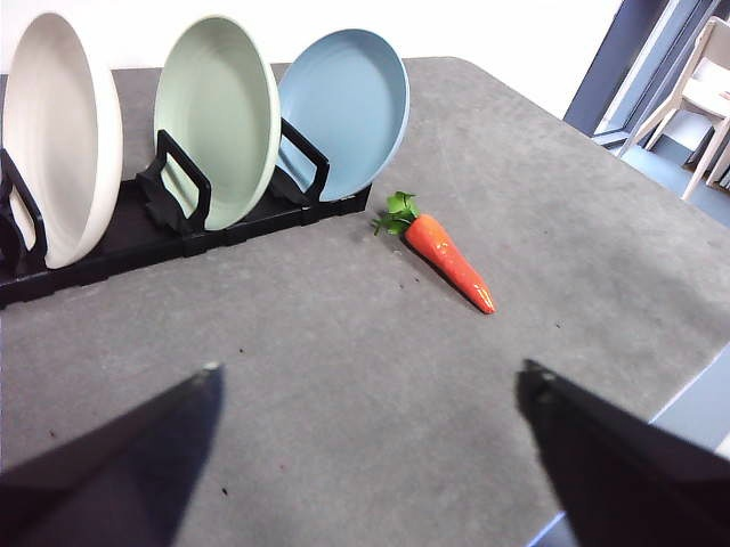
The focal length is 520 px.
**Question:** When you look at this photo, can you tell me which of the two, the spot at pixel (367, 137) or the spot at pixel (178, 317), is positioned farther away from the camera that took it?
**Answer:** The spot at pixel (367, 137)

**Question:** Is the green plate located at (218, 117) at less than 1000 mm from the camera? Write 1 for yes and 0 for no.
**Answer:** 1

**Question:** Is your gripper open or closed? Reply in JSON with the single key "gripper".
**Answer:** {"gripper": "open"}

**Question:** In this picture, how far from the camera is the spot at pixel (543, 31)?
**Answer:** 1390 mm

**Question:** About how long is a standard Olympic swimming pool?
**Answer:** 50 metres

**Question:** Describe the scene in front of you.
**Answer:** A grey tabletop fills most of the view, with pale cream, green and blue plates standing upright in a black rack along the left and back. An orange carrot with a green top lies on the table to the right of the rack. A light-coloured chair is partly visible in the background at the upper right.

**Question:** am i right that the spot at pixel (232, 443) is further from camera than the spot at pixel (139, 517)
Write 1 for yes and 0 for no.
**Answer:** 1

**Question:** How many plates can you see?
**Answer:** You can see three plates.

